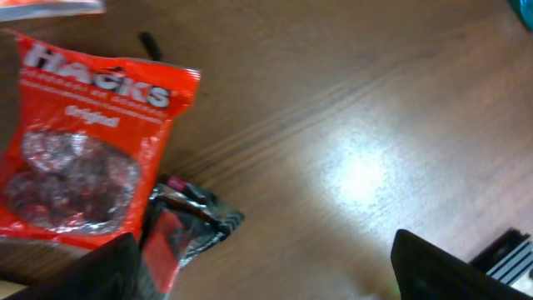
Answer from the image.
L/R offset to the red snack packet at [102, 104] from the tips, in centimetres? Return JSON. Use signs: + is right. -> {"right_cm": -11.3}
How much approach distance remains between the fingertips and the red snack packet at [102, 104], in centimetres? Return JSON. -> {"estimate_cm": 10.9}
